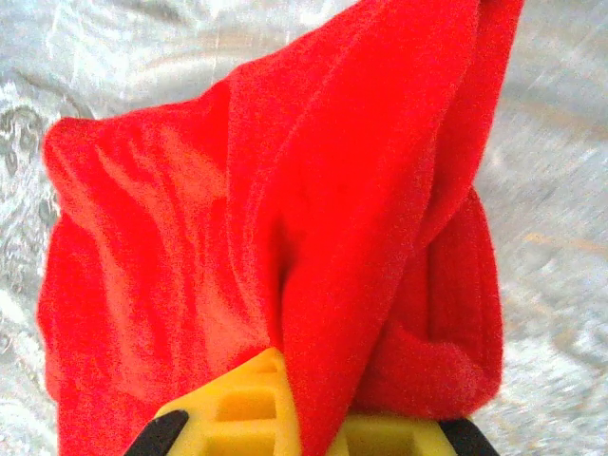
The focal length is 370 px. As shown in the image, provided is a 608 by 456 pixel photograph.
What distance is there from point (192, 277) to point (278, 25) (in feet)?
0.50

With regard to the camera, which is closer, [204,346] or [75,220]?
[204,346]

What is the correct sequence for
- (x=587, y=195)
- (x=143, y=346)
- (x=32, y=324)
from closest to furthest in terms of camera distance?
(x=587, y=195) → (x=143, y=346) → (x=32, y=324)

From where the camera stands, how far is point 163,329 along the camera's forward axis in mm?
201

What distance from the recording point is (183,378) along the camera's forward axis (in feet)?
0.63

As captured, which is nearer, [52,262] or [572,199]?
[572,199]

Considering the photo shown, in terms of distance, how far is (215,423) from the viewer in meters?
0.06

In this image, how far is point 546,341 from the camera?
0.17m

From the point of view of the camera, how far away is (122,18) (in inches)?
9.52

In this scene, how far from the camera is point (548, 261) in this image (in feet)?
0.57

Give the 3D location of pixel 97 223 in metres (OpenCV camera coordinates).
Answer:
(-0.118, -0.003, 0.209)

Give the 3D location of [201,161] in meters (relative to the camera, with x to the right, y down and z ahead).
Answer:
(-0.053, -0.034, 0.190)

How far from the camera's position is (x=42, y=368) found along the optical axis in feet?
0.80

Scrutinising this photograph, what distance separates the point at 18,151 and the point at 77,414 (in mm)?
182

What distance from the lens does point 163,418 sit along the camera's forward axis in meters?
0.06

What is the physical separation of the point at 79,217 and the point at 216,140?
0.325 ft

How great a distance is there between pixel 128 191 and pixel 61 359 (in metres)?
0.11
